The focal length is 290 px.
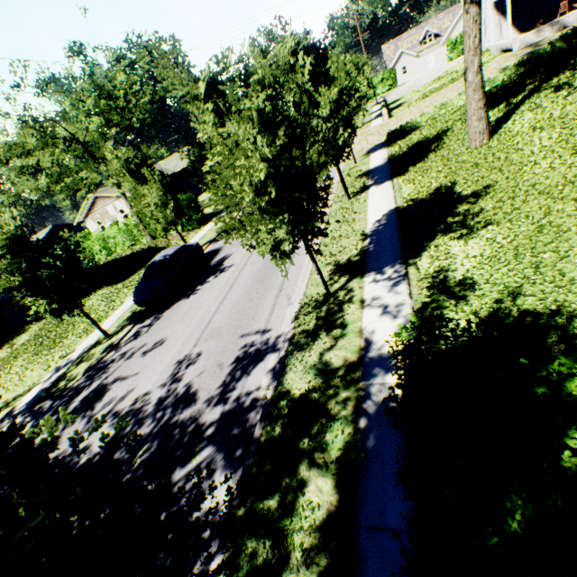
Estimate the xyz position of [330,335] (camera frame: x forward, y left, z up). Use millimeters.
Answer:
(7105, -1033, -1166)

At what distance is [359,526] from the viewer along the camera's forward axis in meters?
3.86

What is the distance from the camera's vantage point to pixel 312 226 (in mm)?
6223

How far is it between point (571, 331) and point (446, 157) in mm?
10867

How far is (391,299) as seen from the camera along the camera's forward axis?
7.23 meters

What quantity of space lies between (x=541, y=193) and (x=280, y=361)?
8.12 metres

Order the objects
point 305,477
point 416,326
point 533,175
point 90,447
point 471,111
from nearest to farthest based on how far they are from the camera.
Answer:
point 416,326
point 305,477
point 90,447
point 533,175
point 471,111

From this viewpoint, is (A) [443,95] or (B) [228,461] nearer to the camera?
(B) [228,461]

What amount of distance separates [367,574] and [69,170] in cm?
2680

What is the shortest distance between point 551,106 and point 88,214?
48.1 metres

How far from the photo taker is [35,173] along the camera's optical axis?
55125 millimetres

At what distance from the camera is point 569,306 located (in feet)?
16.0

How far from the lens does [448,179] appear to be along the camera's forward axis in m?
11.2

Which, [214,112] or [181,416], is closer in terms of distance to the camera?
[214,112]

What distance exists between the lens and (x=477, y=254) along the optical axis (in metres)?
7.12

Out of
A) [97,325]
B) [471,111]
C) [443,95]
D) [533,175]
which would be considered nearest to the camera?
[533,175]

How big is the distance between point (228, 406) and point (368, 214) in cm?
932

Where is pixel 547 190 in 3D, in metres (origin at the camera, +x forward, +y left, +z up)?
(7.61, -6.84, 2.58)

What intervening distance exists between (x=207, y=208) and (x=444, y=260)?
28.5 meters

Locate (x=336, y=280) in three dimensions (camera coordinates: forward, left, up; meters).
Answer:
(9.00, -1.50, 0.24)

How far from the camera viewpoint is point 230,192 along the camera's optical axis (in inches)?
253

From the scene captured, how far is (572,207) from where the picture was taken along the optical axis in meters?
6.65
